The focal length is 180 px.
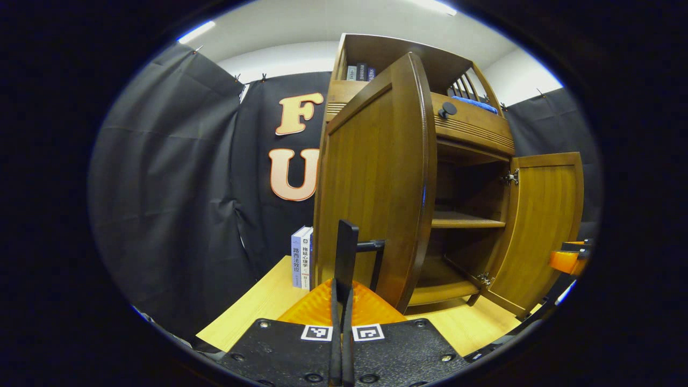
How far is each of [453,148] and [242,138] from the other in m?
1.09

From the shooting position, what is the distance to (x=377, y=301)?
0.09 m

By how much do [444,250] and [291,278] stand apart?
0.74 metres

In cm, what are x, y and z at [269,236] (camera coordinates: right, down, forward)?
(-46.9, 29.3, 100.4)

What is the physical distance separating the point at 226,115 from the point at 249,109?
18.0cm

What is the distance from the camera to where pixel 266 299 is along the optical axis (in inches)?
17.50

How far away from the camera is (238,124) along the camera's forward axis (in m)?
0.88

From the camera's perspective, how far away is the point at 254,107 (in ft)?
2.95

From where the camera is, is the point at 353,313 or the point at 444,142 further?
the point at 444,142

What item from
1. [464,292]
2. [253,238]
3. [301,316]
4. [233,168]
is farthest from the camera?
[253,238]

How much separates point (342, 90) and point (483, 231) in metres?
0.68

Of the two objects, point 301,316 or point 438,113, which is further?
point 438,113

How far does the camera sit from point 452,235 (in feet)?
2.18

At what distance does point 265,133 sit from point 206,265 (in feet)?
3.15

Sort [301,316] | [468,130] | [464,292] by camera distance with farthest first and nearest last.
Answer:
[464,292] > [468,130] > [301,316]

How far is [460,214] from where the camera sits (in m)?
0.55

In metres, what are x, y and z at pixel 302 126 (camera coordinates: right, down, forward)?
(-0.225, -0.452, 0.879)

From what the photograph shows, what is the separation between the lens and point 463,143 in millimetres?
334

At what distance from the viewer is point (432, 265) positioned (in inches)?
25.71

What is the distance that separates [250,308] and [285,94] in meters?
1.27

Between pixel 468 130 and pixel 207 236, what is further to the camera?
pixel 207 236

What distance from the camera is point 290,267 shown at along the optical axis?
756 mm

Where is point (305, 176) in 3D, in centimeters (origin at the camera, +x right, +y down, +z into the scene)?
(-20.0, -12.5, 90.3)
